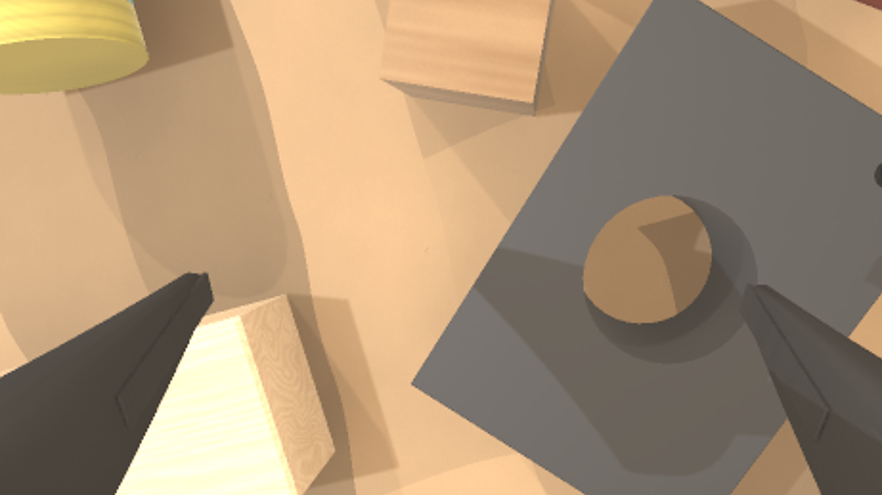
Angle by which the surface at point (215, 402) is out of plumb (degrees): 90
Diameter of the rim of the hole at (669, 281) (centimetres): 4.6
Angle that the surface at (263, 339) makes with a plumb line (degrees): 0
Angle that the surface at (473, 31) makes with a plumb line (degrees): 90
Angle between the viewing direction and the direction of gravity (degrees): 11
